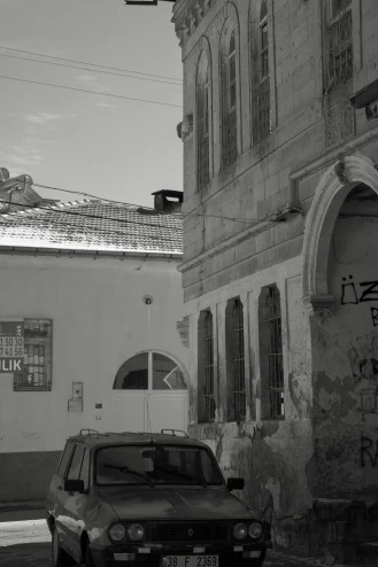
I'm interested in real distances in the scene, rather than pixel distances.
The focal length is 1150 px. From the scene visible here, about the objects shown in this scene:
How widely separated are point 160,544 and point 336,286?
17.7 feet

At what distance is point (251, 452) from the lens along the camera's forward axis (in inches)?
693

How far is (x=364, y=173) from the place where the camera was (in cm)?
1322

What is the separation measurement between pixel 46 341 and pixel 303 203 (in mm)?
14795

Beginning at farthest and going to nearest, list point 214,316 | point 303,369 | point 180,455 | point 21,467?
1. point 21,467
2. point 214,316
3. point 303,369
4. point 180,455

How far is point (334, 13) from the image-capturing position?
1483 cm

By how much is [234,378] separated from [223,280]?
5.40ft

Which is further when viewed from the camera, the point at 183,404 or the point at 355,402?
the point at 183,404

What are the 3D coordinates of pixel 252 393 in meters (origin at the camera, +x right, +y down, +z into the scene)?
(0.97, 1.68, 17.70)

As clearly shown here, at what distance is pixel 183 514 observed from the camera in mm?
11144

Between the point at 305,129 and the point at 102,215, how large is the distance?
1895 centimetres

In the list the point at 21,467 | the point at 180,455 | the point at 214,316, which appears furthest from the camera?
the point at 21,467

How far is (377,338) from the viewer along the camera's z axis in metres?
15.0

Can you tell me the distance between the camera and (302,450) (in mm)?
15300

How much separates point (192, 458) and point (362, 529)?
2.59m

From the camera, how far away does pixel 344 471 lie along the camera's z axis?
1481cm

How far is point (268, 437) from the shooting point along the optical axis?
16.8m

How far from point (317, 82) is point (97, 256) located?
15.4 m

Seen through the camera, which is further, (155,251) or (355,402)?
(155,251)

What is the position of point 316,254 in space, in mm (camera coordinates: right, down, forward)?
(1668, -383, 14978)

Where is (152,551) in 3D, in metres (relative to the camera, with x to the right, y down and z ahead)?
(-0.34, 2.49, 10.78)

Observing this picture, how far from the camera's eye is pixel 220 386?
762 inches

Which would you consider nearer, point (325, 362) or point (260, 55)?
point (325, 362)
